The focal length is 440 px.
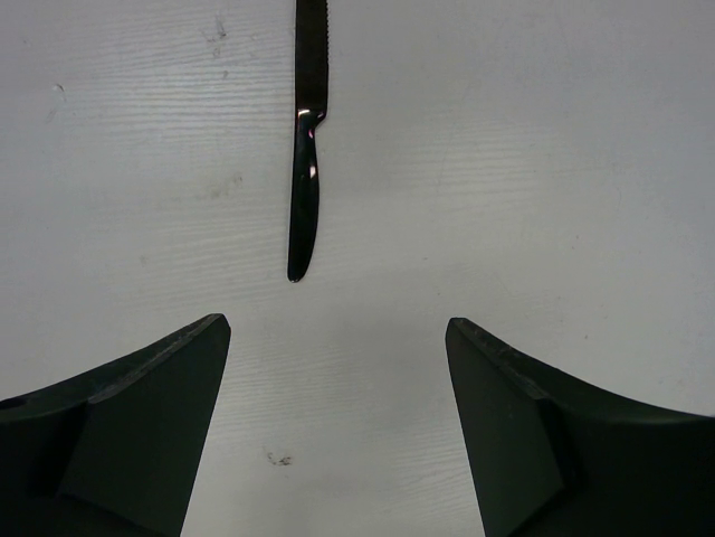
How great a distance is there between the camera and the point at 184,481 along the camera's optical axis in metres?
0.114

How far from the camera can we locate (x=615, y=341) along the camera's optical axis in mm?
318

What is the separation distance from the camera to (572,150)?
0.945 feet

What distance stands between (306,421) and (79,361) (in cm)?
14.8

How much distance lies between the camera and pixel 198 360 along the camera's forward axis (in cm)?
12.3

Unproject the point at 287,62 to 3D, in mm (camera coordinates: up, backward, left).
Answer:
(125, -255, 38)

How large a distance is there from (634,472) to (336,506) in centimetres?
29.9

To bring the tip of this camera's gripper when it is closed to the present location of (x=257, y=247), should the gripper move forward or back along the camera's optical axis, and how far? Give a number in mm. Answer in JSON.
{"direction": "forward", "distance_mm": 122}

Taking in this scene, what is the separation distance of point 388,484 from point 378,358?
9.8cm

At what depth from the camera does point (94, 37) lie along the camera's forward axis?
0.784ft

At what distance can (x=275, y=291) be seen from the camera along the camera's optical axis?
0.912ft

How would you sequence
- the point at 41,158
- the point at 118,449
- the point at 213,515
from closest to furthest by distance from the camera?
1. the point at 118,449
2. the point at 41,158
3. the point at 213,515

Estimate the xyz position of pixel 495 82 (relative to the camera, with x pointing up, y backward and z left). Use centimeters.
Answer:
(12.2, -27.3, -9.0)

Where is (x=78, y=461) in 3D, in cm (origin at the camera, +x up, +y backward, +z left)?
(-3.0, -7.0, 4.5)

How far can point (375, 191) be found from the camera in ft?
0.903

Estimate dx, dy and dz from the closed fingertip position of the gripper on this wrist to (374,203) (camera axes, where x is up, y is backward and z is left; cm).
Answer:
(6.3, -12.7, -1.9)

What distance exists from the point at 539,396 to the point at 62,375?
0.950 feet

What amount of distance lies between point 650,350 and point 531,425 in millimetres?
311

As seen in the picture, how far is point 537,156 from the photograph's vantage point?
285 mm

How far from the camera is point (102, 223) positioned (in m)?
0.257

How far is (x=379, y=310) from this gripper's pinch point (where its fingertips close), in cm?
14.2

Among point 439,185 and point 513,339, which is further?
point 513,339

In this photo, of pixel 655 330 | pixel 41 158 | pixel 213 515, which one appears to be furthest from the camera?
pixel 655 330

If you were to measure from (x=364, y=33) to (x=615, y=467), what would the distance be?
265mm

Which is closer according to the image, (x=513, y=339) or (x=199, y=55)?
(x=199, y=55)

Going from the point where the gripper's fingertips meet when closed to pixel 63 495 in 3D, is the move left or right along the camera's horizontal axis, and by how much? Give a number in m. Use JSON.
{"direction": "left", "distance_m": 0.040}

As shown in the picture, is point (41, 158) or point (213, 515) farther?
point (213, 515)
